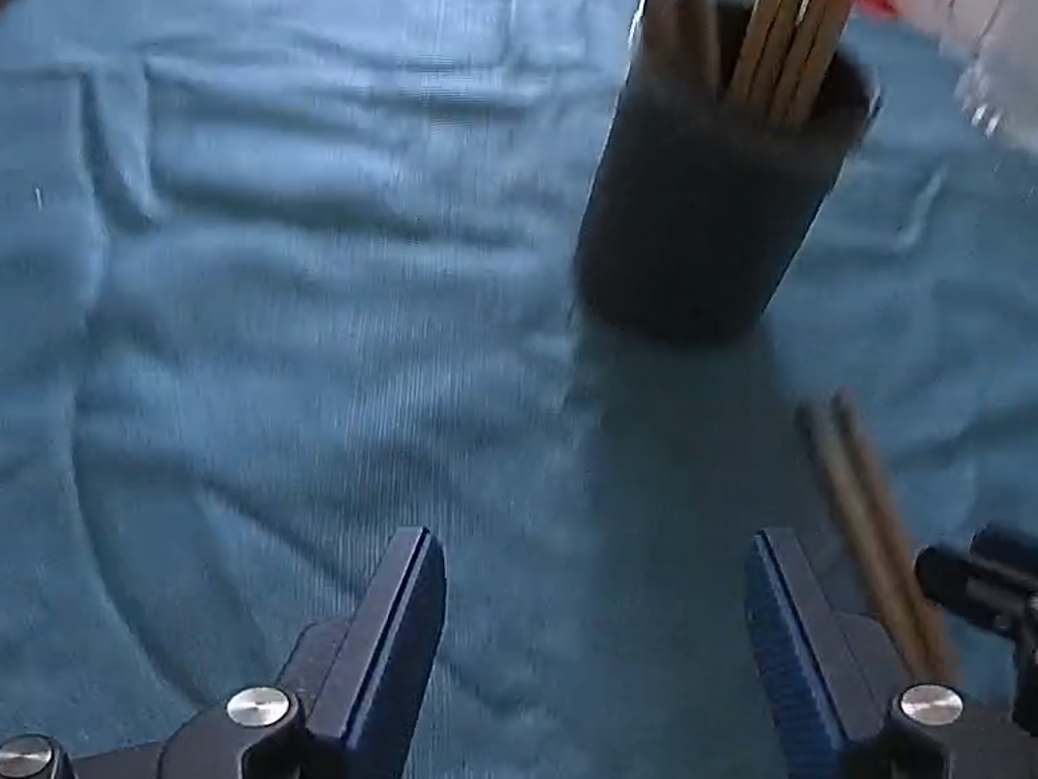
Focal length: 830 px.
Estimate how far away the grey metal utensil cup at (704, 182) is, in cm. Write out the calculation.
Real size ≈ 7.1 cm
Edge pixels: (603, 152), (815, 215)
Apparent size = √((815 − 603)² + (215 − 152)²) = 221 px
Distance from the camera = focal length × real size / apparent size = 830 × 7.1 / 221 = 26.7 cm
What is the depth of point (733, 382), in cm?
28.7
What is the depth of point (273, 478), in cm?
21.8
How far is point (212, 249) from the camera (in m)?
0.267
